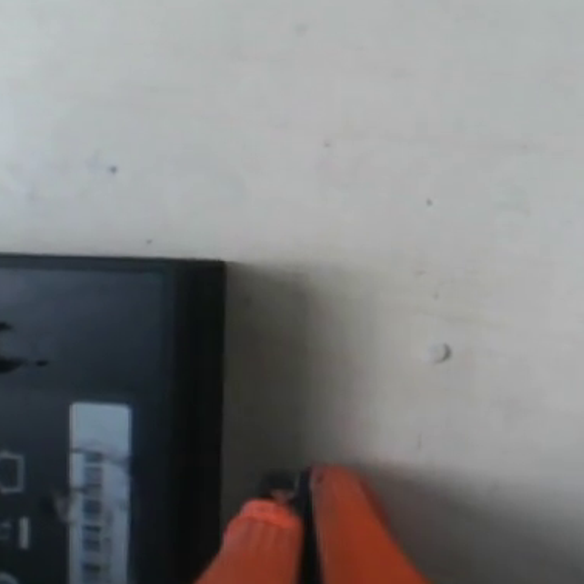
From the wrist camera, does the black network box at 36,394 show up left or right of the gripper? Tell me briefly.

Left, judging by the image.

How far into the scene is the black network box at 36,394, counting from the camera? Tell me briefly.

Estimated at 4.2 inches.

